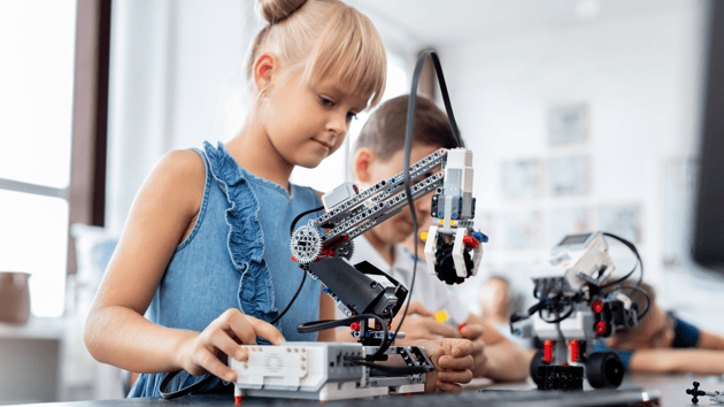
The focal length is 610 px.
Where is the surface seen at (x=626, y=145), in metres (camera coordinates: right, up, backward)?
(1.53, 0.34, -3.54)

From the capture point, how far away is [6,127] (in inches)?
76.9

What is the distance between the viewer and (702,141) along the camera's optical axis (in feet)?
0.96

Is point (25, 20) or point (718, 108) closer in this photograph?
point (718, 108)

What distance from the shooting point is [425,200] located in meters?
1.08

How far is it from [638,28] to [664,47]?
7.6 inches

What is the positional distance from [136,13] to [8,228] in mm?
962

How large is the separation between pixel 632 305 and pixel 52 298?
5.88ft

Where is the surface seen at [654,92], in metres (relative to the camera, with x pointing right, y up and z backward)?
(1.68, 0.64, -3.51)

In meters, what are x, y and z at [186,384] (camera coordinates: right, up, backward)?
(-0.22, -0.23, -0.78)

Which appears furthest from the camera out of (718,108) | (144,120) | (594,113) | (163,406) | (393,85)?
(594,113)

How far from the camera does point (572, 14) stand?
367cm

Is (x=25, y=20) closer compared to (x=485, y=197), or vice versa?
(x=25, y=20)

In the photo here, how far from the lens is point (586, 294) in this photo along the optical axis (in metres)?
1.01

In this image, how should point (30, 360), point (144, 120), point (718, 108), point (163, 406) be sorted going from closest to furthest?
point (718, 108)
point (163, 406)
point (30, 360)
point (144, 120)

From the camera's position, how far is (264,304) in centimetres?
81

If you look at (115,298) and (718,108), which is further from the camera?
(115,298)

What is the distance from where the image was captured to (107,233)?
2115 millimetres

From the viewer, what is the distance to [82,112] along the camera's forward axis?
7.18 ft

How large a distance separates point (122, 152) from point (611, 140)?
2.70 meters

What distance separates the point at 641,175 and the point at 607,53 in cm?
77

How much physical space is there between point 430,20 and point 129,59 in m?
2.02

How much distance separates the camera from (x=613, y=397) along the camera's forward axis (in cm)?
54
